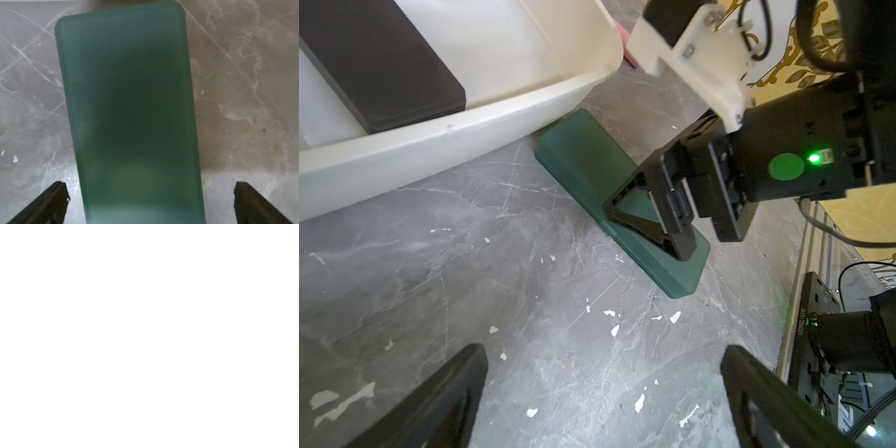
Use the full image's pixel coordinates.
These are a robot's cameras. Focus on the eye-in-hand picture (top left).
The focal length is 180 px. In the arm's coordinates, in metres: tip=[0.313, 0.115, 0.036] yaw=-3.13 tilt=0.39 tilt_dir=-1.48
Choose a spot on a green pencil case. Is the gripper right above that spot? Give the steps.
Green pencil case: at (129, 108)
Where the gripper would land: (147, 182)
Gap right in the image ≈ -0.010 m
Gap up in the image ≈ 0.040 m
Image right, in the arm's axes = (cos(yaw), sin(yaw)) = (cos(-3.13), sin(-3.13)) = (-1.000, -0.012)
Image up, in the arm's axes = (-sin(yaw), cos(yaw)) = (0.012, -1.000)
Move = gap right × image right + gap up × image up = -0.010 × (-1.000, -0.012) + 0.040 × (0.012, -1.000) = (0.010, -0.040) m
Goal = tip + move = (0.313, 0.115) + (0.010, -0.040) = (0.323, 0.075) m
Length of the move = √(0.010² + (-0.040)²) = 0.041 m
Lined up (within 0.02 m)? 0.041 ≥ 0.02, so no
